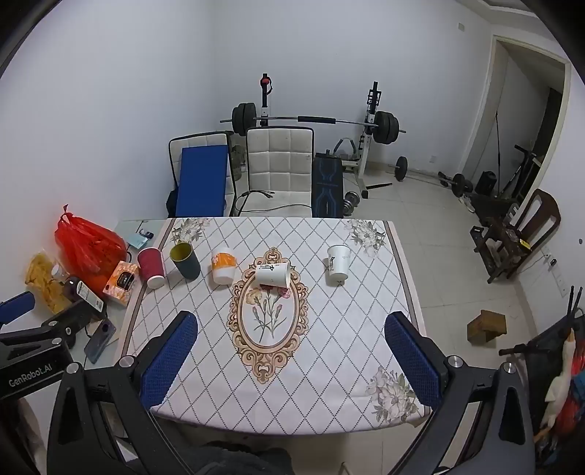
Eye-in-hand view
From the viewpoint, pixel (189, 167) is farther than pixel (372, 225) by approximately 38 cm.
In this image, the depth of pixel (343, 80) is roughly 169 cm.
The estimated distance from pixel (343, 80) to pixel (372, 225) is 178 cm.
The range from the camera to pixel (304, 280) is 66 cm.
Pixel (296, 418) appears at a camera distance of 41 cm.
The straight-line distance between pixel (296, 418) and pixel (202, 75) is 216 cm.
